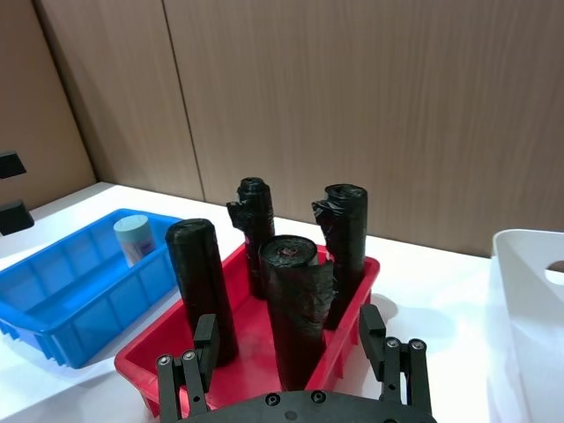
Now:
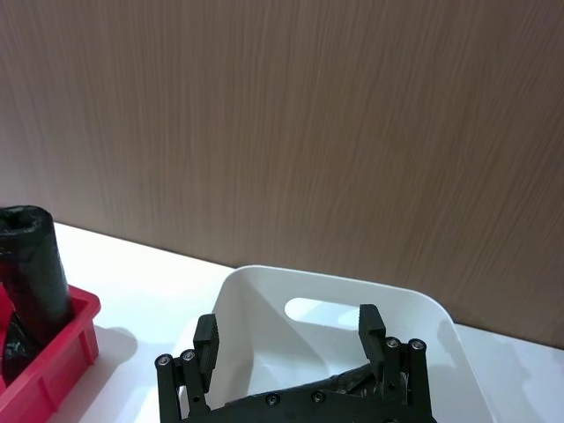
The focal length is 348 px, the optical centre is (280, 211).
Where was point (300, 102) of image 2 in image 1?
[543, 91]
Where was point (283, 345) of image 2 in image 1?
[541, 311]
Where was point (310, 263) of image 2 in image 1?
hidden
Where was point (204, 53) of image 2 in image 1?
[447, 65]
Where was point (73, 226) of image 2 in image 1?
[308, 224]
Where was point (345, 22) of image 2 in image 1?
out of view
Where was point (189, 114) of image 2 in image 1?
[428, 117]
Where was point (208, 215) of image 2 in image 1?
[436, 205]
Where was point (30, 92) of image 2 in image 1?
[293, 119]
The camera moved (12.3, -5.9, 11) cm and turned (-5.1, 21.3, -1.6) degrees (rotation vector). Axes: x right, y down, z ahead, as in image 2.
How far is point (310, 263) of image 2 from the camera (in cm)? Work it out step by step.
Same point in image 1: hidden, so can't triangulate
Depth by eye ≈ 44.7 cm
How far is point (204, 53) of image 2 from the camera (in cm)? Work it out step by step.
Same point in image 1: (447, 65)
Lens distortion: small
Without the rotation = (447, 65) rotated by (5.1, -21.3, 1.6) degrees = (314, 47)
Shift in x = 314 − 204 = 110 px
Pixels from centre = 314 − 280 = 34 px
Depth = (focal length × move right − pixels from centre × move ahead) ÷ shift = (348 × 12.3 − 34 × 11) ÷ 110 = (4280.4 − 374) ÷ 110 = 3906.4 ÷ 110 = 35.5 cm
